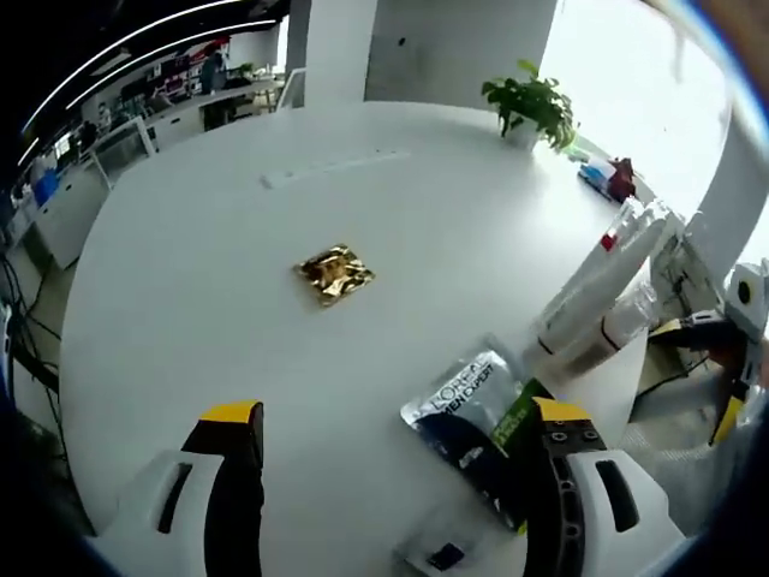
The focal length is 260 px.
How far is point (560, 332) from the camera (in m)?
0.174
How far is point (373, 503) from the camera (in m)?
0.131
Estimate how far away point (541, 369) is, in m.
0.210
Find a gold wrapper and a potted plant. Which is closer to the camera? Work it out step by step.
Gold wrapper: at (334, 273), depth ≈ 25.4 cm
Potted plant: at (532, 108), depth ≈ 59.7 cm
Compare the depths: 25.4 < 59.7
Closer: gold wrapper
